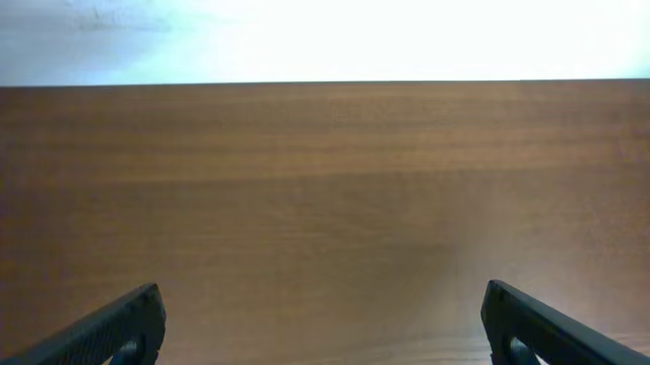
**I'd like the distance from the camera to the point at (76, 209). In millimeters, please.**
It's about 430 millimeters away.

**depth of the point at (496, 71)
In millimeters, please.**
Close to 511 millimeters.

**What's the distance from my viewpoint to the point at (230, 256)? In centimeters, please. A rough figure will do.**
It's 43 centimeters away.

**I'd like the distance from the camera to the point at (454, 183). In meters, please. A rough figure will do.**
0.48 meters from the camera.

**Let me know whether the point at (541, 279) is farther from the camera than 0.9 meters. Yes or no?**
no

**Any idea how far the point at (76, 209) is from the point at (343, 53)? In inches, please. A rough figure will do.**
I'd say 16 inches.

